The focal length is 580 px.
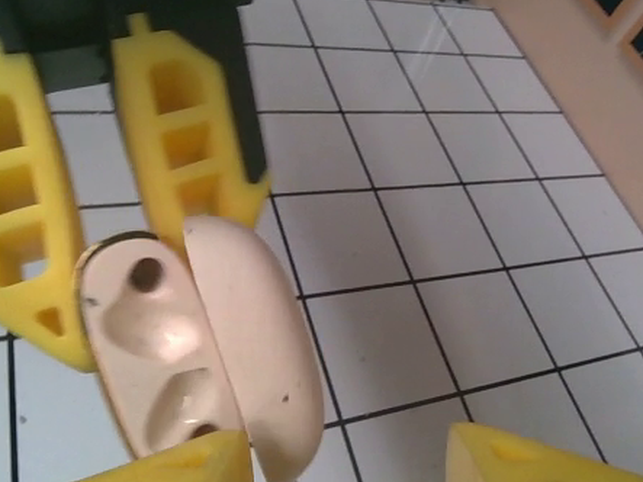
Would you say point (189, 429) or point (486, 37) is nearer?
point (189, 429)

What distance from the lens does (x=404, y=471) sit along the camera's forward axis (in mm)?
388

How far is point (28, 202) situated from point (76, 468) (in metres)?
0.27

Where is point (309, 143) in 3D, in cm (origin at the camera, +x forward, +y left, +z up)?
(54.3, 1.1, 9.2)

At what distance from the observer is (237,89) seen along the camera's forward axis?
120 mm

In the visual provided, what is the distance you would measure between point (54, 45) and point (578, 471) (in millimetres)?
138

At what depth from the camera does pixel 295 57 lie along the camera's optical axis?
61.0 cm

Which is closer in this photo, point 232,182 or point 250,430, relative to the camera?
point 250,430

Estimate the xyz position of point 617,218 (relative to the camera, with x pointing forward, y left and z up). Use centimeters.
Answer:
(60.9, -32.0, 2.4)

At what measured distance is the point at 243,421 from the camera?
0.333ft

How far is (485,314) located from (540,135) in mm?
276

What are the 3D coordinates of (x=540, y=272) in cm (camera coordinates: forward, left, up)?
(53.2, -20.5, -2.9)

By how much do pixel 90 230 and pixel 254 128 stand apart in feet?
1.12

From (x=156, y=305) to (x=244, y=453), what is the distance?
35mm

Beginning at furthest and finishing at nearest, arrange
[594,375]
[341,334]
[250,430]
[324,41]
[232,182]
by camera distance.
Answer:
[324,41], [594,375], [341,334], [232,182], [250,430]

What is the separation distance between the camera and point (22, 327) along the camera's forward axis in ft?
0.36

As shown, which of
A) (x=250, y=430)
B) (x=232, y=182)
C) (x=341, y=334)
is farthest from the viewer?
(x=341, y=334)

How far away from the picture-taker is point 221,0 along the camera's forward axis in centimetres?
11.6

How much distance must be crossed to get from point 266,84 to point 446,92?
213 millimetres

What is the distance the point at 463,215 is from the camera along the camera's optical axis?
1.785 ft

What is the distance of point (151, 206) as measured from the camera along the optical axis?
0.12 meters

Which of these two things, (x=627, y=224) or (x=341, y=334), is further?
(x=627, y=224)

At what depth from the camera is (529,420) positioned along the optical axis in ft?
1.43
